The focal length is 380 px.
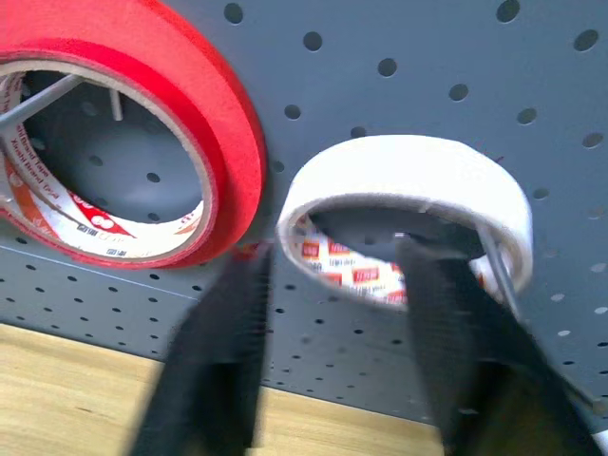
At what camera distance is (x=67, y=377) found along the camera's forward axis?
25.7 centimetres

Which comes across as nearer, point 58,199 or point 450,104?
point 450,104

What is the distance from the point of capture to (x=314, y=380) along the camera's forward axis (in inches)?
10.64

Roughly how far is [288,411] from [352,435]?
0.169 feet

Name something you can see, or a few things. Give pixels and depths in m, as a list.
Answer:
- small whitish tape roll (408, 203): 0.122 m

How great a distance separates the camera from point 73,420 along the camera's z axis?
0.795ft

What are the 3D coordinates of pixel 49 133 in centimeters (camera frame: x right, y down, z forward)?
(-9.9, -3.7, 14.7)

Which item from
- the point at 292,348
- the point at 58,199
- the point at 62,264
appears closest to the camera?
the point at 58,199

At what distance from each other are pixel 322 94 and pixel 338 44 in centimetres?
1.6

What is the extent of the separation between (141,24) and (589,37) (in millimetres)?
128

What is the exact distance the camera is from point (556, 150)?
12.5 centimetres

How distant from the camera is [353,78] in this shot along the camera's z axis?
0.393 feet

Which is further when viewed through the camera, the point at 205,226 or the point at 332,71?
the point at 205,226

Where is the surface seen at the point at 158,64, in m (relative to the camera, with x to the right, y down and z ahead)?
(-0.044, -0.050, 0.115)

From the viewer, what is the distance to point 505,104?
11.8 centimetres

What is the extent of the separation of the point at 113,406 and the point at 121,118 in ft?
0.684

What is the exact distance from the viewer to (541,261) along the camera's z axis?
6.28 inches

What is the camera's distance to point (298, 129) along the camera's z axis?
132 millimetres
